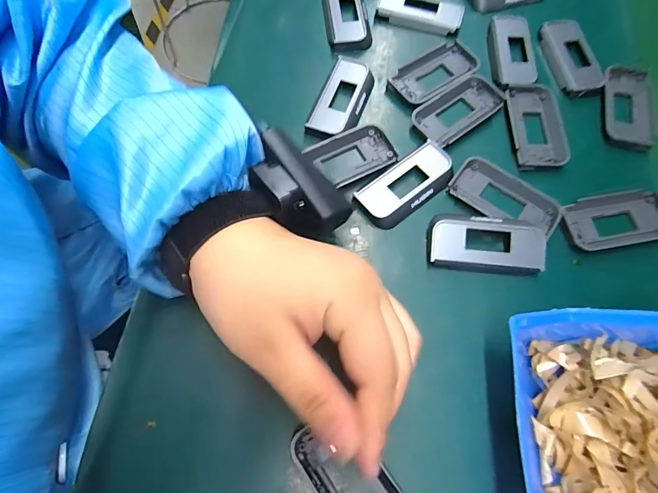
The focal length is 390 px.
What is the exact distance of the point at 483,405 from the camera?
23.8 centimetres

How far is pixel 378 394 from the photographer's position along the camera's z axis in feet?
0.564

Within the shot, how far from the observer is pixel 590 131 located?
0.308 metres

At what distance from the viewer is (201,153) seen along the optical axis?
0.196 m

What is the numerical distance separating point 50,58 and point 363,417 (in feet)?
0.859

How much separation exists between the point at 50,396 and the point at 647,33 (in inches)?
26.80

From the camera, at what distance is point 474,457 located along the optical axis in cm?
22.7

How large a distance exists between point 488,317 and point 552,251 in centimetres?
6.6

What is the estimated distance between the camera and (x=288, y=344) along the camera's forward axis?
0.559ft

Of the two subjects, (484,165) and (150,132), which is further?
(484,165)

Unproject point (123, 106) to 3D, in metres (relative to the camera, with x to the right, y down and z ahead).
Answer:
(-0.104, -0.071, 0.198)

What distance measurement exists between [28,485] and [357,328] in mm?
167

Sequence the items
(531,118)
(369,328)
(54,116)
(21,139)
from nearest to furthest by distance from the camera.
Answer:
(369,328), (54,116), (21,139), (531,118)

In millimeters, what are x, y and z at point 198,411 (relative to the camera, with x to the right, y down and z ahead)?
(-77, 97, 231)

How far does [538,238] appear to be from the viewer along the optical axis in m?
0.260

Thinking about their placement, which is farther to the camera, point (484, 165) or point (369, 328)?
point (484, 165)

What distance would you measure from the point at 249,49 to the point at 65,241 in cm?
23.4

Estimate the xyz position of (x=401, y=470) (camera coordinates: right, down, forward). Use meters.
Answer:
(0.043, 0.132, 0.232)

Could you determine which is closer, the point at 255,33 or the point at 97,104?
the point at 97,104

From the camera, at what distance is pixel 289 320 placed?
0.171 meters

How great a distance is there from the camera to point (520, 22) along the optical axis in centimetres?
33.2

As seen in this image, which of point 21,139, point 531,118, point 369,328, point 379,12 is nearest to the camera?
point 369,328

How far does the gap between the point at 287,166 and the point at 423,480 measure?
19.9cm
